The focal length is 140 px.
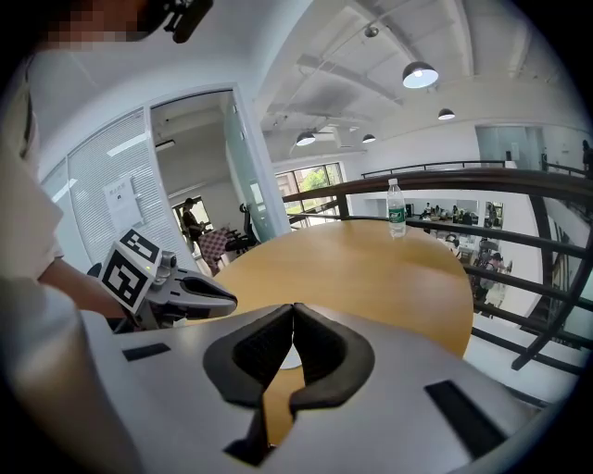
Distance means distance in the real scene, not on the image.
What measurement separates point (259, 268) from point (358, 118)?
21.763 ft

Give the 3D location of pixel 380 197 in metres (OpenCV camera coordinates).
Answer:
(3.512, -1.478, 5.208)

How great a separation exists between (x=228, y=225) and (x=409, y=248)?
10.684 ft

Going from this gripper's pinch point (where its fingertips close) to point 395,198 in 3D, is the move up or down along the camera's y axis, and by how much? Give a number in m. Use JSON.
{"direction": "up", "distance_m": 0.181}

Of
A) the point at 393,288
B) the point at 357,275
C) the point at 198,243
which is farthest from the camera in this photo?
the point at 198,243

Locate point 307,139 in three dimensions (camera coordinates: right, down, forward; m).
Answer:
(0.289, -2.427, 3.207)

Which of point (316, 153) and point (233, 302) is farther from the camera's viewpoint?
point (316, 153)

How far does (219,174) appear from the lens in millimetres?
3476

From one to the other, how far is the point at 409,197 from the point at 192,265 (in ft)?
22.442

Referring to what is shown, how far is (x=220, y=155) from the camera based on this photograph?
3356 mm

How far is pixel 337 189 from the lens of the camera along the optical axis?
35.72 inches

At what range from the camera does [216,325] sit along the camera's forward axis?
0.064 meters

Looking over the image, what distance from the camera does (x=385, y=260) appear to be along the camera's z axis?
394 mm

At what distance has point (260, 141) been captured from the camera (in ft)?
4.224

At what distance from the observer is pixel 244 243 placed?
2531mm

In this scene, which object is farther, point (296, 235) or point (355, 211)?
point (355, 211)

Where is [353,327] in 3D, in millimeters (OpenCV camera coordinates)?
(31, 51, 64)

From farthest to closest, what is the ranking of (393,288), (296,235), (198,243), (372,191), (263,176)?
(198,243)
(263,176)
(296,235)
(372,191)
(393,288)

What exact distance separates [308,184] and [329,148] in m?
1.731

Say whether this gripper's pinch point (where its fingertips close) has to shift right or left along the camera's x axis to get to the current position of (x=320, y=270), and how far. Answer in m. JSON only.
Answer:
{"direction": "right", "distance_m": 0.089}

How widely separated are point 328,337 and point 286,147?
16.709ft

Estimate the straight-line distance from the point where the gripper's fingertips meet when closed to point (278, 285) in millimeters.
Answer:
366

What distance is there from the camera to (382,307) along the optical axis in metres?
0.255

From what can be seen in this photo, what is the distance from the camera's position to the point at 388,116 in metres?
3.897

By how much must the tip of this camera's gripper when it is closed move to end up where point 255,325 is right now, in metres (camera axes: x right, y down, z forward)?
(-0.016, 0.000, -0.036)

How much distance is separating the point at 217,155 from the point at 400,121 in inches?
255.07
